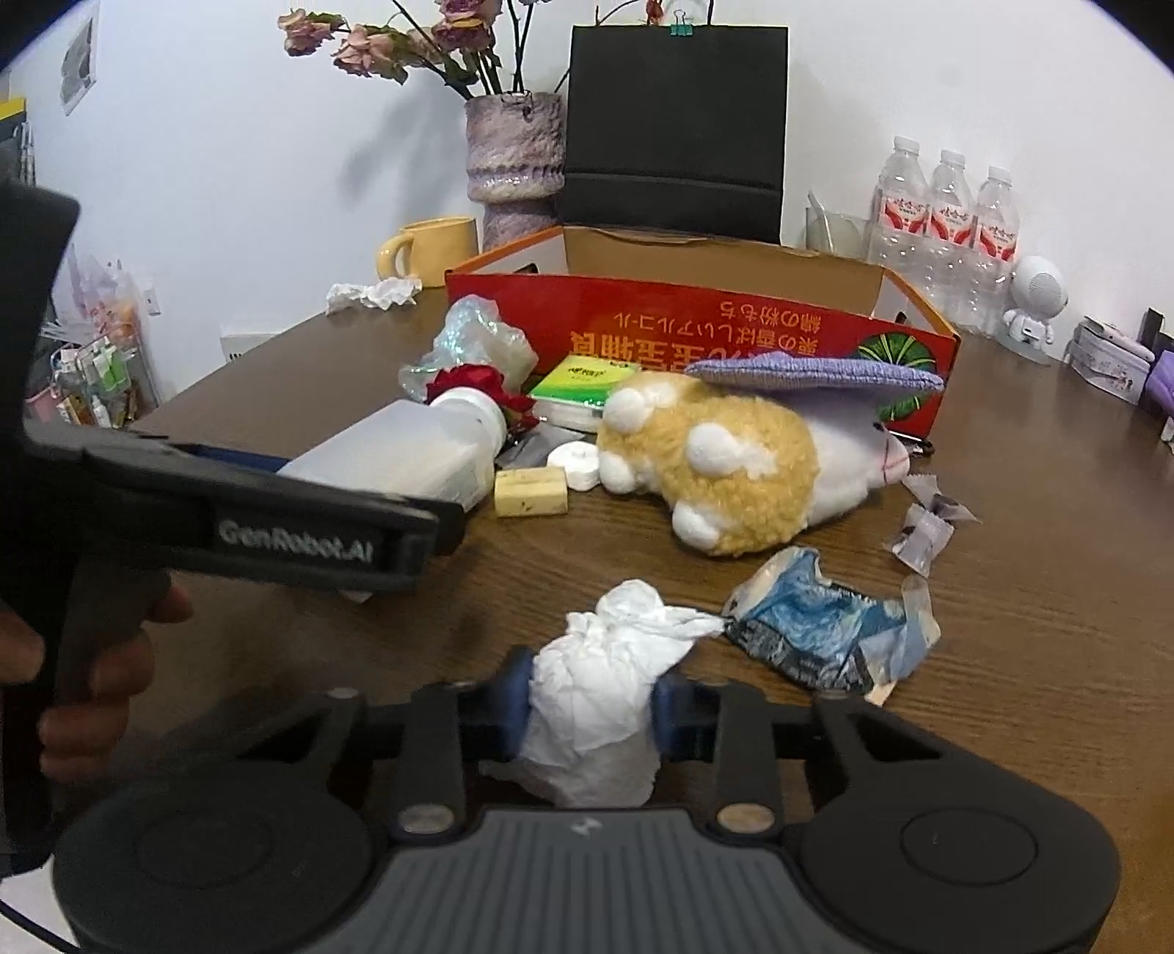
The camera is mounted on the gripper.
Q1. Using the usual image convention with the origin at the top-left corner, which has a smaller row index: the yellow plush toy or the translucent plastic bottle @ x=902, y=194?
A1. the translucent plastic bottle

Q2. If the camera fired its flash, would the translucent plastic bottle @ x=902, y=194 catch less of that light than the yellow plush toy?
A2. yes

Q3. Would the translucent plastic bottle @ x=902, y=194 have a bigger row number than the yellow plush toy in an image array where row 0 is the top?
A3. no

